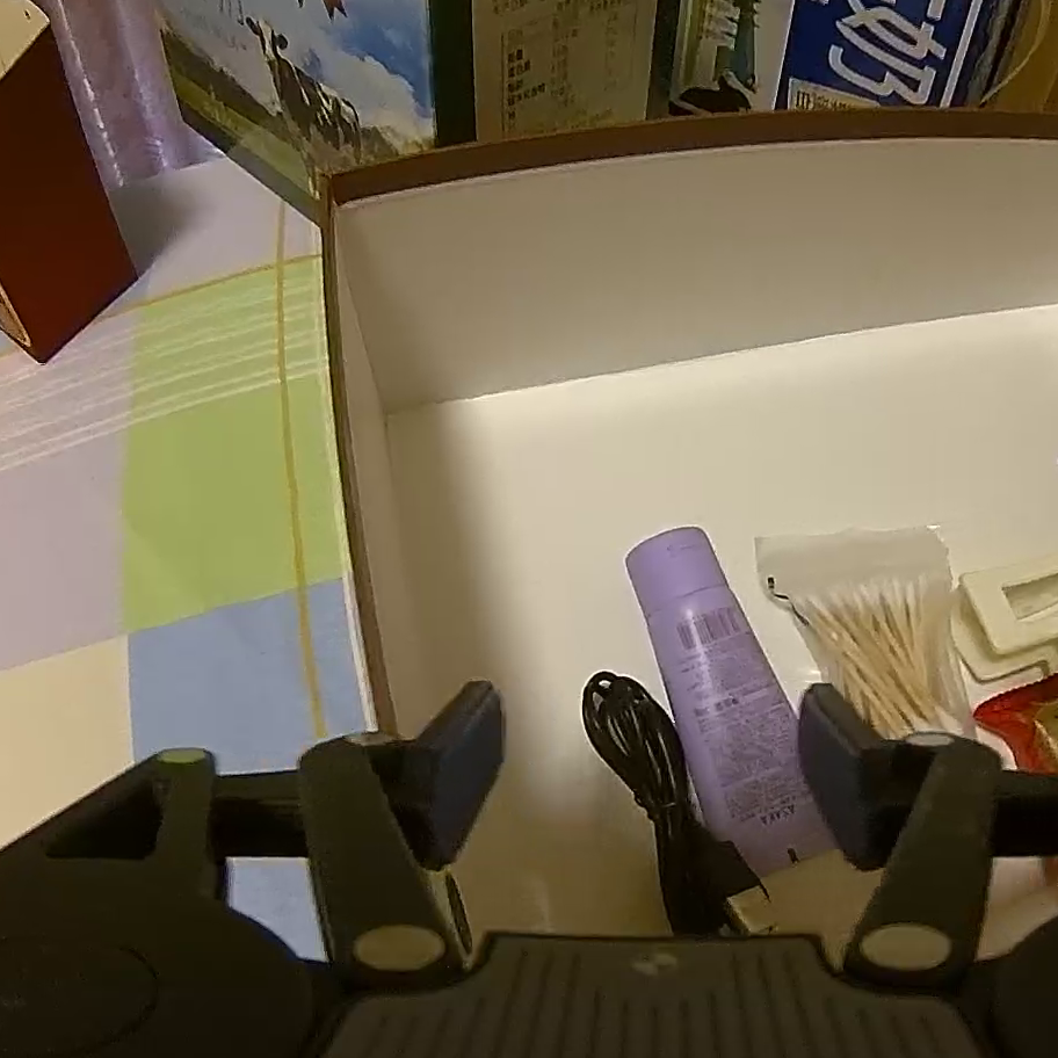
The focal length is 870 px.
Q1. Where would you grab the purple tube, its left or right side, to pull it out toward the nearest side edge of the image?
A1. right

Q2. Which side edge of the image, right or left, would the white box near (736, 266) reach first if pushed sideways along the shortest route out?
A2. right

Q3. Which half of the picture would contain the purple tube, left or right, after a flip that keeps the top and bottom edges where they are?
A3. left

